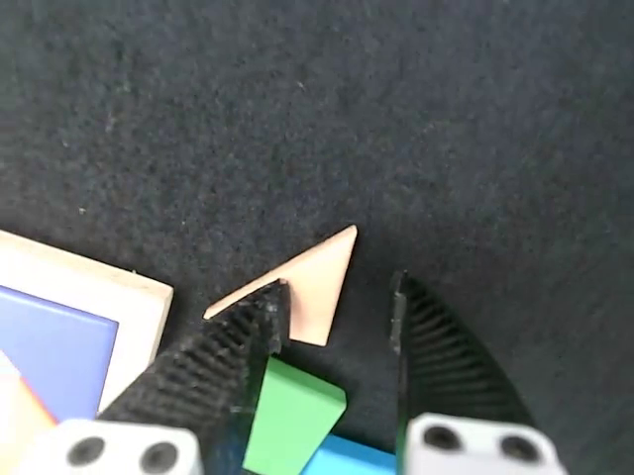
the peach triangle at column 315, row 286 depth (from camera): 11.9 centimetres.
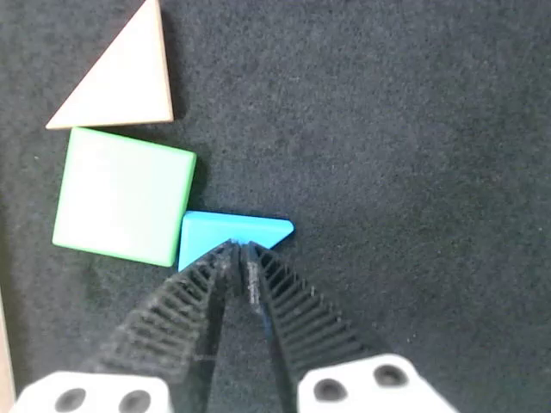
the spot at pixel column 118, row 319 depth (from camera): 13.3 centimetres.
